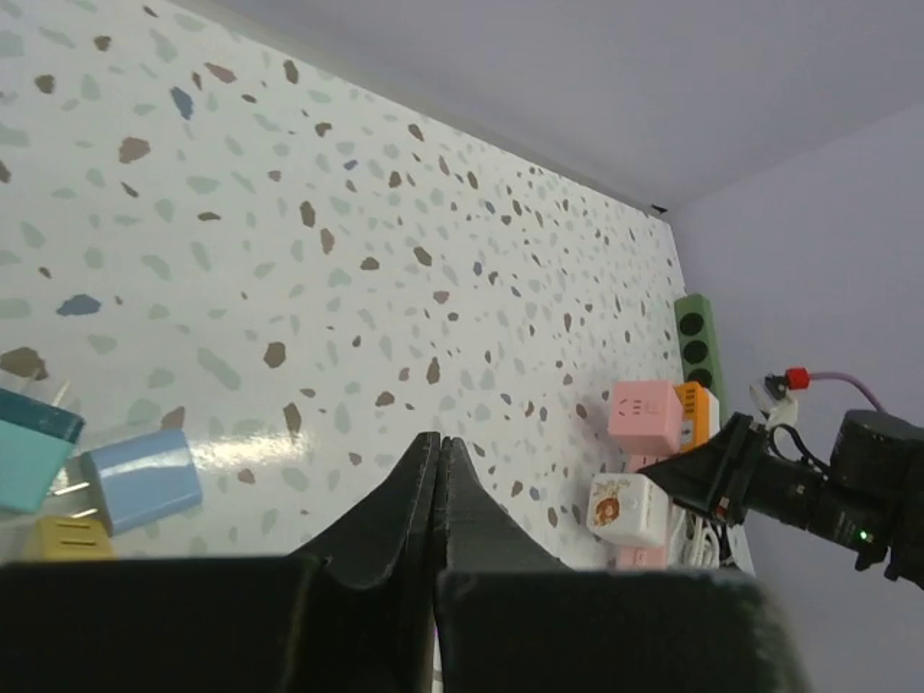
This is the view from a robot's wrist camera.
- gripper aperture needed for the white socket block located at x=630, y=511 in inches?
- 3.0 inches.
